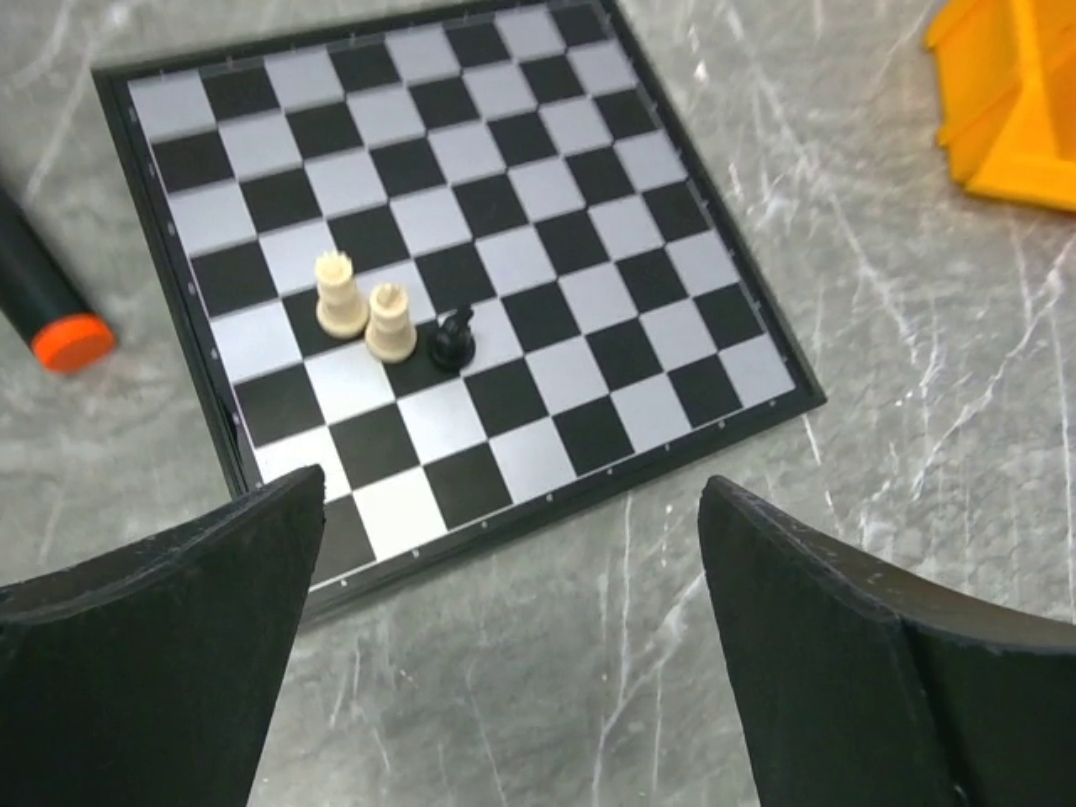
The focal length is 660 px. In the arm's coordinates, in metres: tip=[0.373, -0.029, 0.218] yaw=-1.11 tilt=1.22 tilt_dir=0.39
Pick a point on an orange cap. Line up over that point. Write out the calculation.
Orange cap: at (69, 343)
Spot straight below the gripper: (456, 564)
Error right in the image ≈ -0.186 m
Error up in the image ≈ 0.093 m
Image right, in the arm's axes = (cos(yaw), sin(yaw)) = (cos(-1.11), sin(-1.11)) = (0.445, -0.896)
Image up, in the arm's axes = (-sin(yaw), cos(yaw)) = (0.896, 0.445)
Move = error right · image right + error up · image up = -0.186 · (0.445, -0.896) + 0.093 · (0.896, 0.445) = (0.001, 0.208) m
Target = tip + move = (0.373, -0.029) + (0.001, 0.208) = (0.374, 0.179) m
Distance to move = √(0.001² + 0.208²) = 0.208 m
Lined up to begin with (within 0.02 m)? 0.208 ≥ 0.02, so no
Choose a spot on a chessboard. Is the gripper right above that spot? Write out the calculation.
Chessboard: at (495, 158)
Spot straight below the gripper: (456, 564)
Error right in the image ≈ 0.011 m
Error up in the image ≈ 0.228 m
Image right, in the arm's axes = (cos(yaw), sin(yaw)) = (cos(-1.11), sin(-1.11)) = (0.445, -0.896)
Image up, in the arm's axes = (-sin(yaw), cos(yaw)) = (0.896, 0.445)
Move = error right · image right + error up · image up = 0.011 · (0.445, -0.896) + 0.228 · (0.896, 0.445) = (0.209, 0.092) m
Target = tip + move = (0.373, -0.029) + (0.209, 0.092) = (0.582, 0.063) m
Distance to move = √(0.209² + 0.092²) = 0.228 m
Lined up (within 0.02 m)? 0.228 ≥ 0.02, so no
